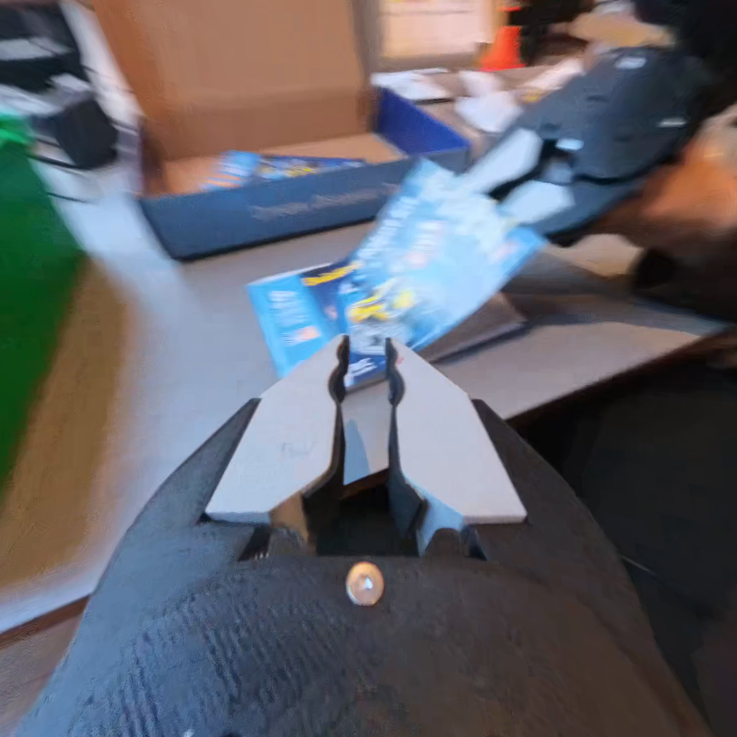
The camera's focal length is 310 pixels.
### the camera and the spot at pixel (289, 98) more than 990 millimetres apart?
No

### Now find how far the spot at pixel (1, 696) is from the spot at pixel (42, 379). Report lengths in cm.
About 85.2 centimetres

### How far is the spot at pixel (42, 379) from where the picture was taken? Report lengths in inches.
About 8.3 inches

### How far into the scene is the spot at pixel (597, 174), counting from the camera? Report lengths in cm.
About 17.3 centimetres

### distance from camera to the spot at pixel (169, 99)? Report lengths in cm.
About 36.9 centimetres

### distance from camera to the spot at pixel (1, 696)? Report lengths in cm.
About 58.0 centimetres

